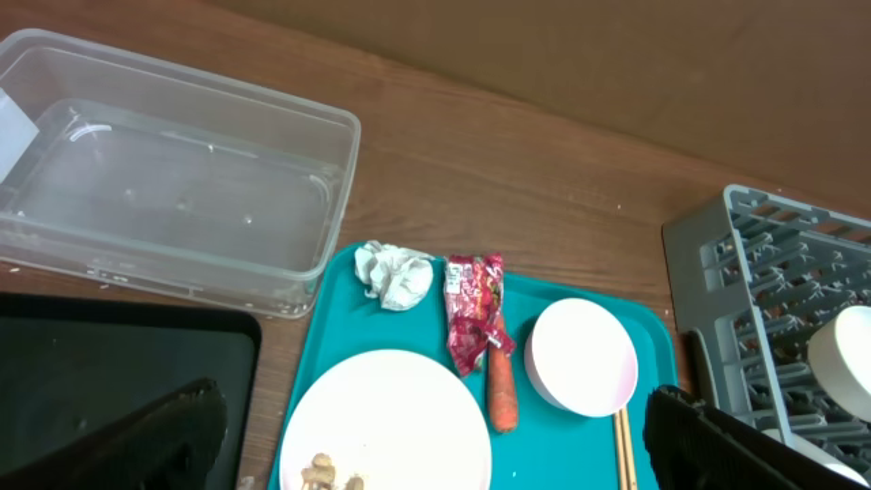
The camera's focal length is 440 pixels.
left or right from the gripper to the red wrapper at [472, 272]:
right
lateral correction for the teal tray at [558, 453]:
12.4 cm right
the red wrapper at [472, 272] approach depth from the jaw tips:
34.5 cm
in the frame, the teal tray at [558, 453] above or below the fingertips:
below
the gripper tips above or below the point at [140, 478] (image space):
above
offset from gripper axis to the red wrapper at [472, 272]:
3.9 cm right, then 16.3 cm down
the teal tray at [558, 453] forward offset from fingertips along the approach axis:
23.7 cm
